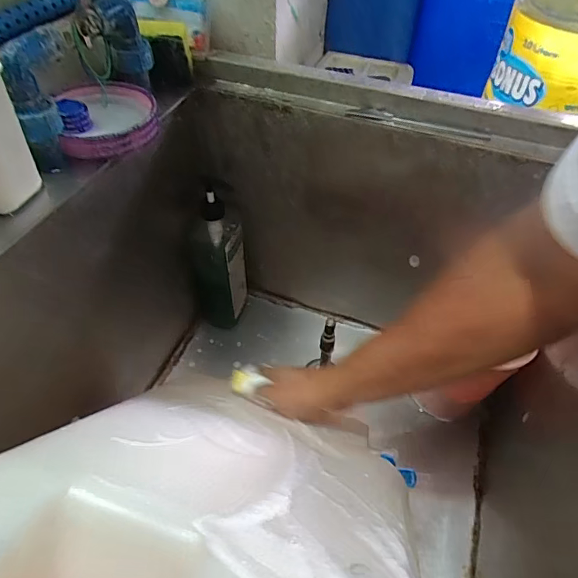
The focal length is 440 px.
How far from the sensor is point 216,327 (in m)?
0.811

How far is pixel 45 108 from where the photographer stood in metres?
0.419

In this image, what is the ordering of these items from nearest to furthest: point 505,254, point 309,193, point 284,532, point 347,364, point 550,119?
1. point 284,532
2. point 505,254
3. point 347,364
4. point 550,119
5. point 309,193

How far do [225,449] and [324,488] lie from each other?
0.089 m

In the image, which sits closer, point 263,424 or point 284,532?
point 284,532

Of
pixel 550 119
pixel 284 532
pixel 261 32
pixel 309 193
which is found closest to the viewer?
pixel 284 532

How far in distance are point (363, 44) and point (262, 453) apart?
0.757 m

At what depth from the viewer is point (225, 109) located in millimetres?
603

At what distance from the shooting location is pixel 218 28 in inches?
23.24

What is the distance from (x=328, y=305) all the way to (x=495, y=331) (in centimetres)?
47.8

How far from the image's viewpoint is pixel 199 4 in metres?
0.567

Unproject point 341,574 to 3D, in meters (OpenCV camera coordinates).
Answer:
(0.031, 0.167, 0.259)

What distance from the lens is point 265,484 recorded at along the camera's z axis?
0.331 m

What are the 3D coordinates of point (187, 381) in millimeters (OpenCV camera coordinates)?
(-126, 115, 549)

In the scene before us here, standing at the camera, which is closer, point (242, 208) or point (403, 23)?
point (242, 208)

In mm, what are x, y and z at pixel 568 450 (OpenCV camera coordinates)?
(401, 232, 637)

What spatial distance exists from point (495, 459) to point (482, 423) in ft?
0.200

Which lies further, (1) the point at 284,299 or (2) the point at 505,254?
(1) the point at 284,299

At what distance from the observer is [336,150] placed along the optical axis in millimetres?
601

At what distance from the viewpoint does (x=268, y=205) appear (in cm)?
71.6

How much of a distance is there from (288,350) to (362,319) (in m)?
0.147

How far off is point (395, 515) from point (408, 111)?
0.435 metres

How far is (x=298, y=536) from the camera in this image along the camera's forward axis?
279 millimetres
